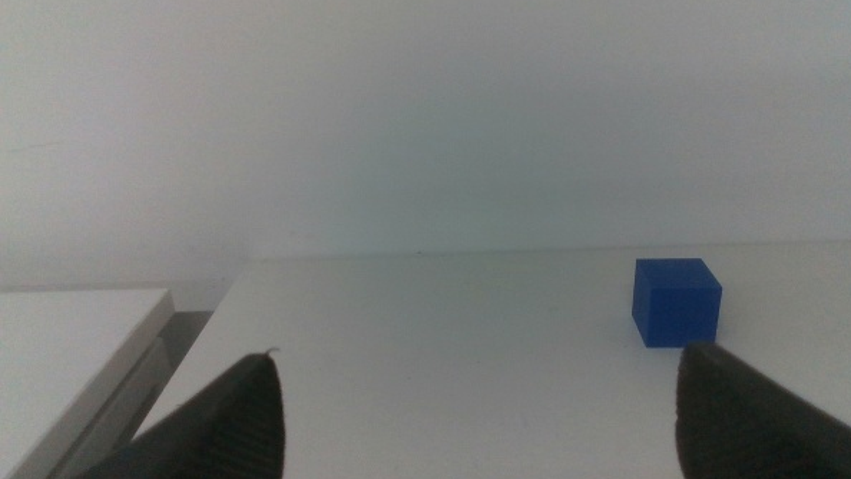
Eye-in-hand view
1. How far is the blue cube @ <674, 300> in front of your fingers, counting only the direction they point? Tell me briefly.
Looks like 12.3 inches.
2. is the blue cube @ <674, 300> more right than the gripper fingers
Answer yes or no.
Yes
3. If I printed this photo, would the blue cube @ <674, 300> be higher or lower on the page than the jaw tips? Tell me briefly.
The blue cube @ <674, 300> is higher in the photo.
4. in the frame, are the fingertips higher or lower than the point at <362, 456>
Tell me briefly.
In the frame, the fingertips appear higher than the point at <362, 456>.
